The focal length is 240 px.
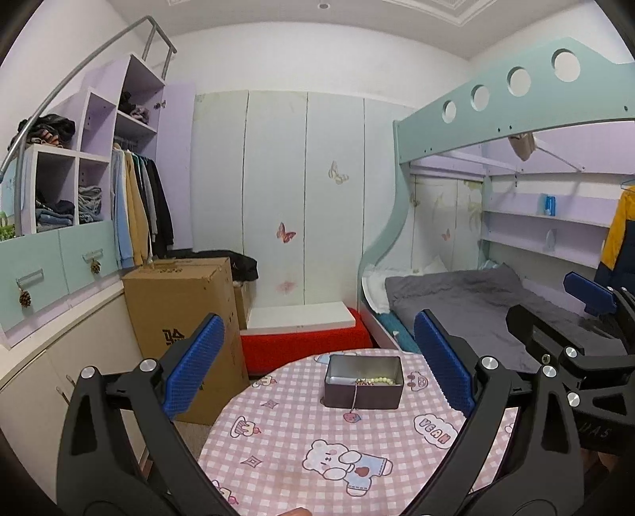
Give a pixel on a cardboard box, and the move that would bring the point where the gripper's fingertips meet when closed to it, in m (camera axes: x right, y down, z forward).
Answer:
(183, 317), offset (-0.531, 0.251, 0.690)

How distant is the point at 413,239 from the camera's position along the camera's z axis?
66.57 inches

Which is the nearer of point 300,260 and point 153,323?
point 153,323

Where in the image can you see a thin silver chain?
(355, 397)

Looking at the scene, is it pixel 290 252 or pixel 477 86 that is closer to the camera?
pixel 477 86

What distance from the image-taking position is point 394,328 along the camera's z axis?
1.193 m

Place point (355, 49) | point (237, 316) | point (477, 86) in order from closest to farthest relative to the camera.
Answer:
point (477, 86), point (237, 316), point (355, 49)

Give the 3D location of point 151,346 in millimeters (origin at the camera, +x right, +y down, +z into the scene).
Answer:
(-737, 449, 821)

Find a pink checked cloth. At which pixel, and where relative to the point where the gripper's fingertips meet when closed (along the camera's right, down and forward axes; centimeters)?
[337,448], offset (2.9, 28.8, 15.6)

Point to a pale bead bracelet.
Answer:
(380, 380)

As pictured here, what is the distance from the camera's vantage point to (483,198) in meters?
1.726

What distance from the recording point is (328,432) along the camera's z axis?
325 mm

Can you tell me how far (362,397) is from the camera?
1.221ft

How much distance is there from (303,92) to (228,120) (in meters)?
0.530

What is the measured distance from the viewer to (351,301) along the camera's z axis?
1.699 meters

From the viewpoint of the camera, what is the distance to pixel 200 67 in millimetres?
1256

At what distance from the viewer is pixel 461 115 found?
858 millimetres

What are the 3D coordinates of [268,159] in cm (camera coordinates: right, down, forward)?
(-31.8, -52.9, 145.6)

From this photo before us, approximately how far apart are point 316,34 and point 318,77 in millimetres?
432

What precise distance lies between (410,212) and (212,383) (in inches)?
62.93

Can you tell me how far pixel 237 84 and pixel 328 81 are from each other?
2.070 ft
